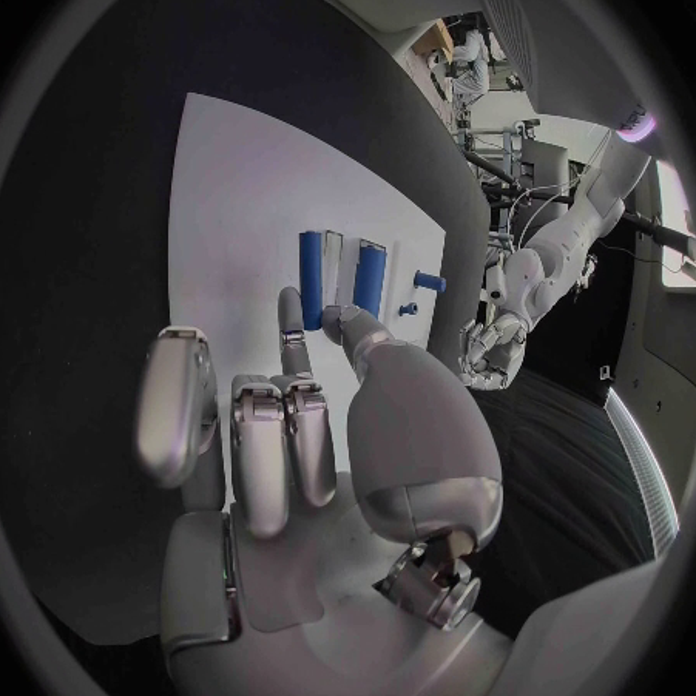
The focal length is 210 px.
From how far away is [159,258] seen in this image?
97 millimetres

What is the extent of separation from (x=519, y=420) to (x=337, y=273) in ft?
5.469

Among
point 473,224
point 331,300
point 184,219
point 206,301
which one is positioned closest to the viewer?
point 184,219

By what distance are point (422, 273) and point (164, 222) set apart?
0.294m

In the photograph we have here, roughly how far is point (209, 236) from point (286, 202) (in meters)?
0.064

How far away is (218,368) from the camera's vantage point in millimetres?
140

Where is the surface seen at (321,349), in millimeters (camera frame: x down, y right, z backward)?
(1, -27, -209)

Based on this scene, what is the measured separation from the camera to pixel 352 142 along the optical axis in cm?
17.3

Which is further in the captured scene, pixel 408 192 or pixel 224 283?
pixel 408 192

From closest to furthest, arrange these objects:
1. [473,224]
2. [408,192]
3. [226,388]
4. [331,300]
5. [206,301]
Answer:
1. [206,301]
2. [226,388]
3. [331,300]
4. [408,192]
5. [473,224]

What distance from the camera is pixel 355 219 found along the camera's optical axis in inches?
7.80

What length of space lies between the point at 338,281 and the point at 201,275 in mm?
117

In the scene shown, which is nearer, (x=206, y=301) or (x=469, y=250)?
(x=206, y=301)

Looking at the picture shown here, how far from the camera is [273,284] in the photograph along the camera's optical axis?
0.158 m

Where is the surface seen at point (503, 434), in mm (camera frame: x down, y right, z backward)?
(428, 994, -1063)

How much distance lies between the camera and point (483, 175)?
1417mm

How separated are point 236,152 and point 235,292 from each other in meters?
0.085

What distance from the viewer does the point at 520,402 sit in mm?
1389

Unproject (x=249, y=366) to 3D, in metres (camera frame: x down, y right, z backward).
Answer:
(0.012, -0.082, -0.159)

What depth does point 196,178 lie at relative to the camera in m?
0.098

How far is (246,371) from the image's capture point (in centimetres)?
15.7

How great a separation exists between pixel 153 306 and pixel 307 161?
0.494 ft

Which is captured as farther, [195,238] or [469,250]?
[469,250]
